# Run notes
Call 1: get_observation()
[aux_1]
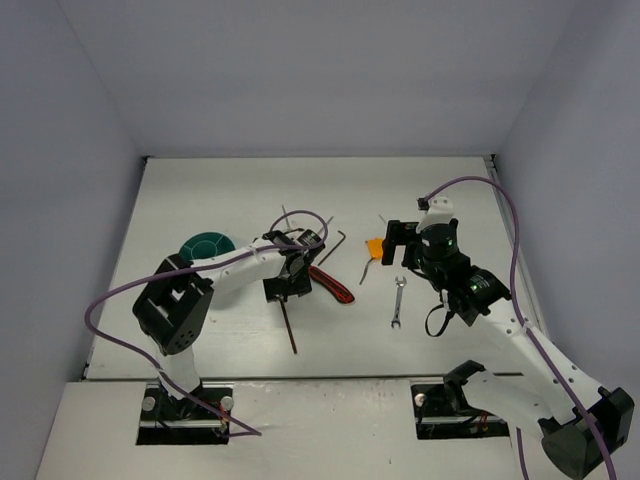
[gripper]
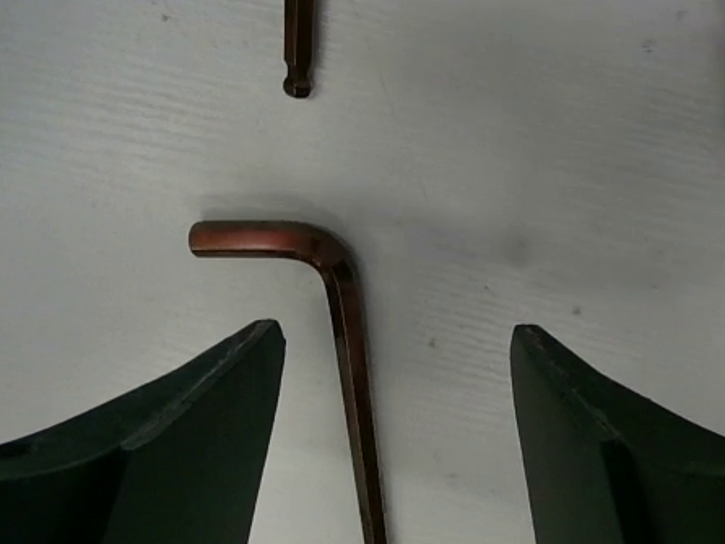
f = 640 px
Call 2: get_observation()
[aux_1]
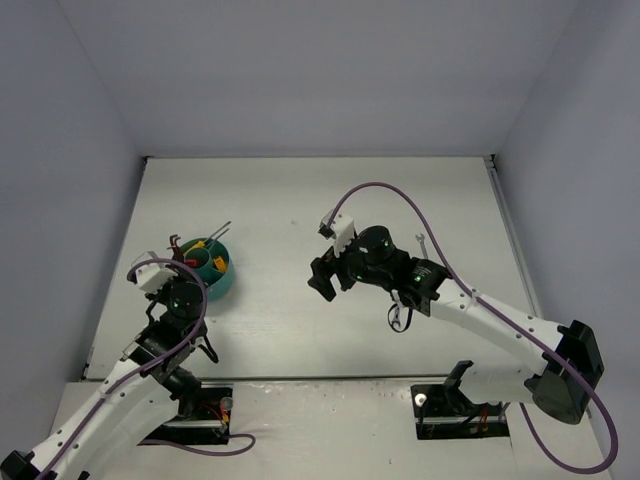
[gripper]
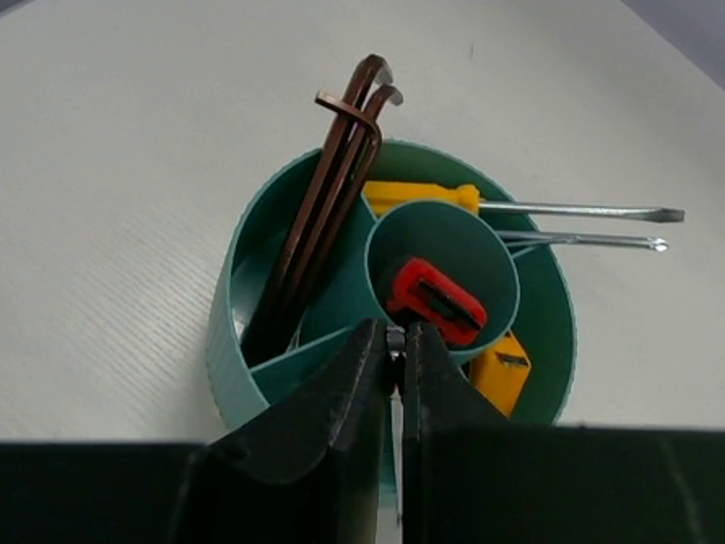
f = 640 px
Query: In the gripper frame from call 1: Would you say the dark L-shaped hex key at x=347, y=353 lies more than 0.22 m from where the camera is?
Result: No
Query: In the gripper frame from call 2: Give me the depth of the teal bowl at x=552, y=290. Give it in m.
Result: Somewhere near 0.284 m.
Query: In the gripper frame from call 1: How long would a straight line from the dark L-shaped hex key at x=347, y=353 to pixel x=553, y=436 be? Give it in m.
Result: About 0.078 m.
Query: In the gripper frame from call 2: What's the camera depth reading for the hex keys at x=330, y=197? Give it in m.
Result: Maybe 0.252 m.
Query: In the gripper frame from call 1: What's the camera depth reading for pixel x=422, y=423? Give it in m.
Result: Maybe 0.188 m.
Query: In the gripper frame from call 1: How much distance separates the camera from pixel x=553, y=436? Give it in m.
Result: It's about 0.100 m away.
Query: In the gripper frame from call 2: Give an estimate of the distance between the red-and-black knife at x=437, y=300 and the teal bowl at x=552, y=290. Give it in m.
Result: Around 0.081 m, point to point.
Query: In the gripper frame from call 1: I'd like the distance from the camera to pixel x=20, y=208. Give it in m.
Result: About 0.166 m.
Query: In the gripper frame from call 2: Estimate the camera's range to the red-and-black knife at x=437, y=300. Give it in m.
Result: The camera is 0.228 m from the red-and-black knife at x=437, y=300.
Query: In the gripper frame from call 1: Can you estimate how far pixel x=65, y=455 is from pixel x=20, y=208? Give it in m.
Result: It's about 0.111 m.
